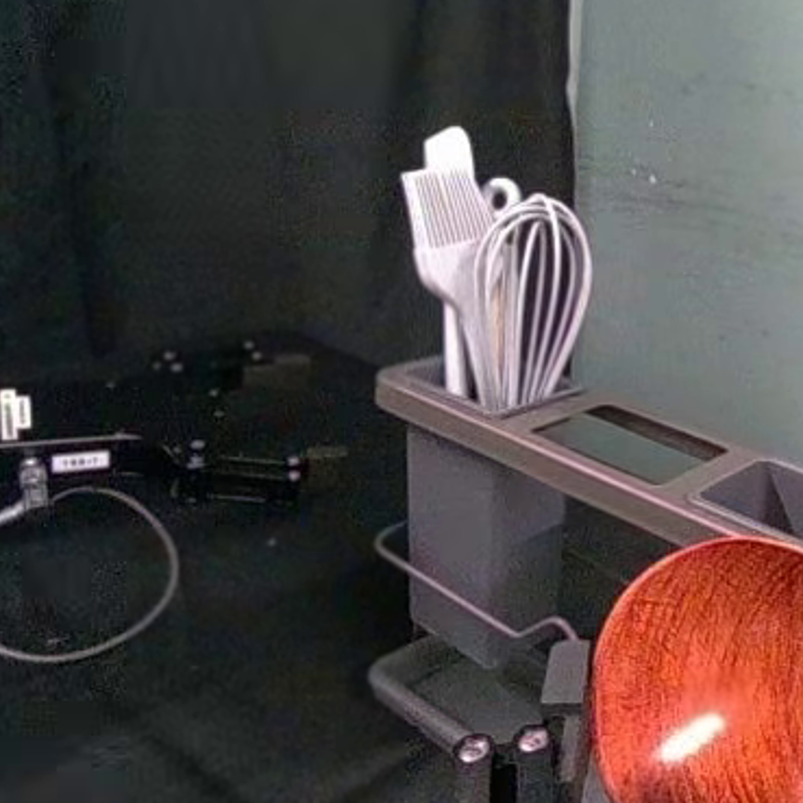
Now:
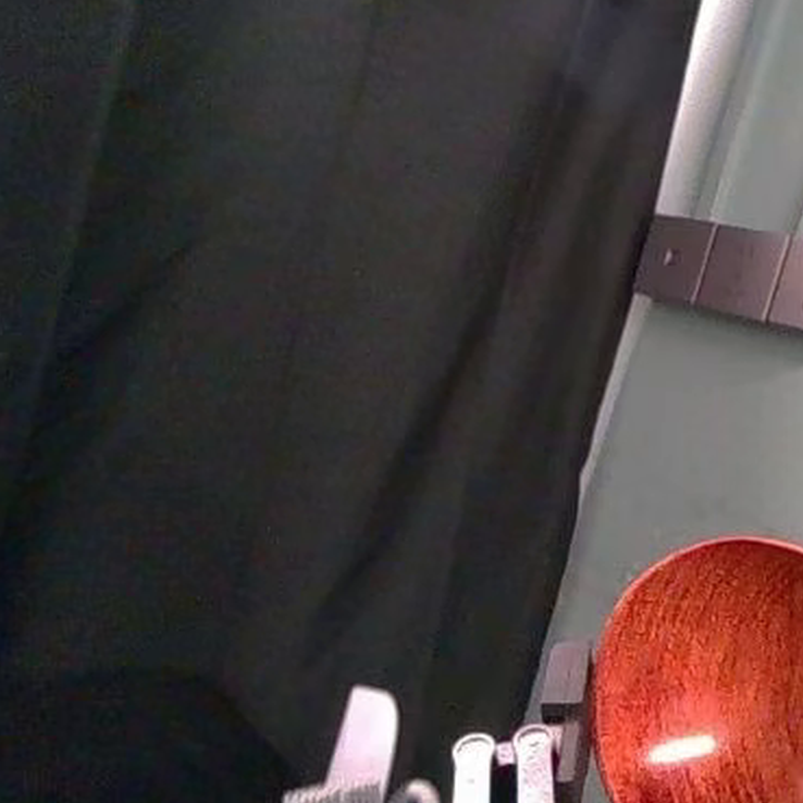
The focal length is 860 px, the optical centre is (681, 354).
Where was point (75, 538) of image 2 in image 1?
[133, 224]
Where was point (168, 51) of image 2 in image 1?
out of view
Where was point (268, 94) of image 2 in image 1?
out of view
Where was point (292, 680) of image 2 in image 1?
[365, 320]
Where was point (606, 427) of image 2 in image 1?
[579, 38]
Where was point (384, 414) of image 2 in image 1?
[366, 60]
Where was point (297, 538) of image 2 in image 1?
[326, 194]
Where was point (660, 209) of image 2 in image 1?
out of view
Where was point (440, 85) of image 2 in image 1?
out of view
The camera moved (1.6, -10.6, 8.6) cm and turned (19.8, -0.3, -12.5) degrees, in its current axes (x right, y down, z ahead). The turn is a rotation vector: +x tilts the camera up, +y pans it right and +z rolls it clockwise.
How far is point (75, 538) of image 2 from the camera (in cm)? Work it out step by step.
Same point in image 1: (133, 224)
Lens distortion: too large to triangulate
Depth by eye ≈ 70.0 cm
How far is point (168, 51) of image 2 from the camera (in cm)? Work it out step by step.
Same point in image 1: out of view, so can't triangulate
Depth by eye ≈ 65.6 cm
